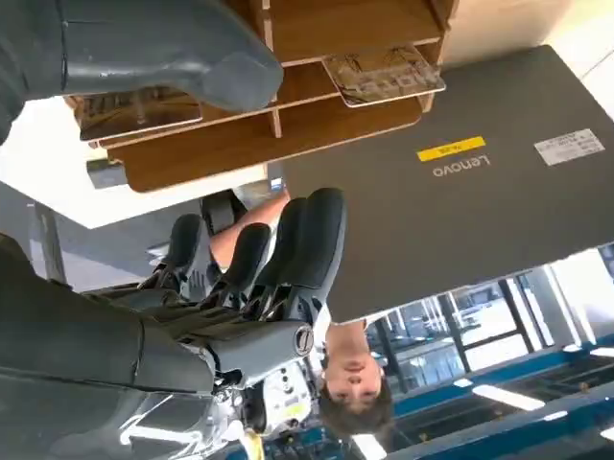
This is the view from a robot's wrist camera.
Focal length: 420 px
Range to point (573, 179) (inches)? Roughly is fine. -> 17 in
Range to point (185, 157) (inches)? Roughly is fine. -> 11 in
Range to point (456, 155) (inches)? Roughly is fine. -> 18 in
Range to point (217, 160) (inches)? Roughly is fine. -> 11 in
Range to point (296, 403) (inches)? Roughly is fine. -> 80 in
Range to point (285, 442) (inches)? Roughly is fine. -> 83 in
